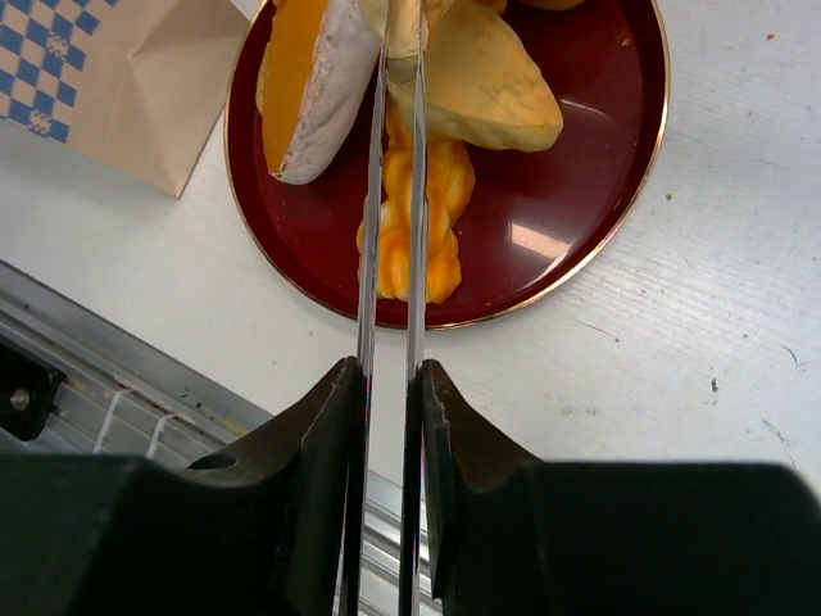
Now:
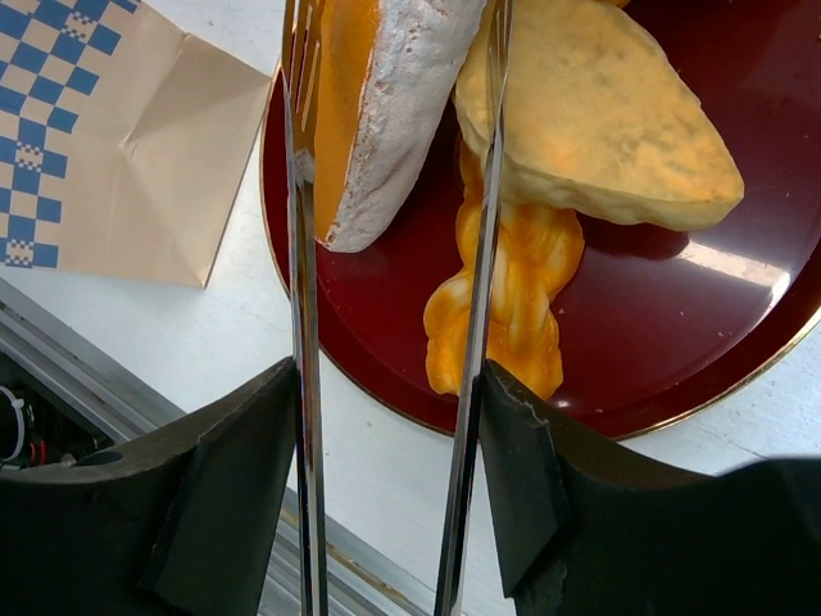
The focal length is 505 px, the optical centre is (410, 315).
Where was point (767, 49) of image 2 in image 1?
[594, 51]
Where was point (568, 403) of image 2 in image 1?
[466, 298]
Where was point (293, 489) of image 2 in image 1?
[241, 396]
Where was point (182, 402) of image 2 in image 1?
[140, 329]
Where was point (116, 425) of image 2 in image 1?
[68, 360]
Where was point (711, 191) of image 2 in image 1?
[543, 120]
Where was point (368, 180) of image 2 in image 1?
[317, 114]
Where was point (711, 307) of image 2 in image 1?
[562, 225]
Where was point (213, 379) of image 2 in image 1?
[171, 306]
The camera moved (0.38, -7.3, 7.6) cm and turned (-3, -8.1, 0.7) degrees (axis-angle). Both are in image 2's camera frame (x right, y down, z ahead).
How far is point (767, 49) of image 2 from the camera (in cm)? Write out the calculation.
Same point in image 1: (594, 51)
Lens distortion: small
With the camera's turn undone = (594, 51) rotated by (3, 8.1, -0.7) degrees = (683, -6)
Disparity in x = 683 - 767 = -84 px
Pixels from centre = 683 - 410 = 273 px
Depth = (focal length * move right - pixels from centre * move ahead) / disparity = (505 * 0.38 - 273 * 7.6) / (-84) = (191.9 - 2074.8) / (-84) = -1882.9 / (-84) = 22.4 cm
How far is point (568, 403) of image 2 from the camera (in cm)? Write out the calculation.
Same point in image 1: (466, 298)
Lens distortion: small
With the camera's turn undone = (466, 298) rotated by (3, 8.1, -0.7) degrees = (540, 269)
Disparity in y = 269 - 403 = -134 px
Pixels from centre = 269 - 315 = -46 px
Depth = (focal length * move down - pixels from centre * move ahead) / disparity = (505 * (-7.3) - (-46) * 7.6) / (-134) = (-3686.5 - (-349.6)) / (-134) = -3336.9 / (-134) = 24.9 cm
